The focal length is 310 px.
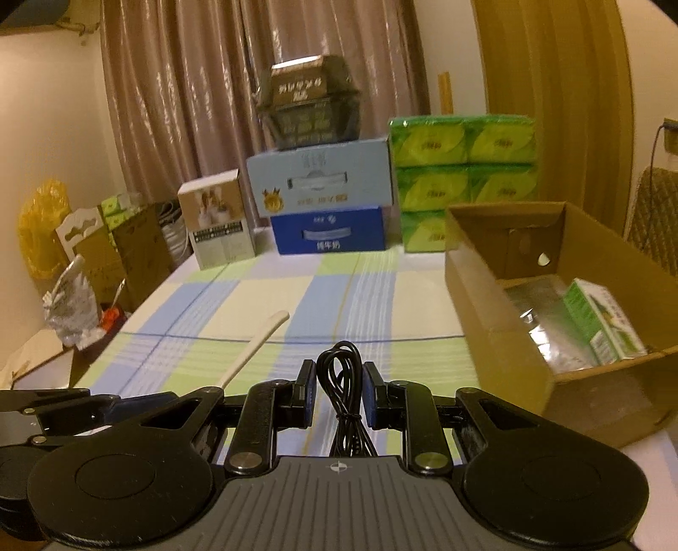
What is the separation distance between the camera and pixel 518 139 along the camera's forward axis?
0.437 m

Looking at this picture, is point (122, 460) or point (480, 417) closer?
point (122, 460)

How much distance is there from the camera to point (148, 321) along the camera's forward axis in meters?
0.518

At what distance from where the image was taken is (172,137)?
4.708 ft

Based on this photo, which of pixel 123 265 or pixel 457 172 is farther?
pixel 123 265

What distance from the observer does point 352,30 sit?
3.703ft

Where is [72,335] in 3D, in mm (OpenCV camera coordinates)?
(-1002, 158, 881)

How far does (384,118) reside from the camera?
4.394ft

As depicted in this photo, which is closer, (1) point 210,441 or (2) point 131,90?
(1) point 210,441

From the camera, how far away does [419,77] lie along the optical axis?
120.5cm

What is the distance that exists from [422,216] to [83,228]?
5.150 feet

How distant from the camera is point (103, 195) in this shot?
5.102 feet

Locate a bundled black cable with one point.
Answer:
(339, 369)

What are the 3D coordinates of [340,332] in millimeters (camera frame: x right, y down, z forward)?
(3, 52, 429)

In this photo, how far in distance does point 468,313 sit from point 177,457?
0.342 meters

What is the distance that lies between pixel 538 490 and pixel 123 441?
0.086 metres

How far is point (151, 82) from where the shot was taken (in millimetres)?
1288

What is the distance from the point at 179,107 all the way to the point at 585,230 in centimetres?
183.2
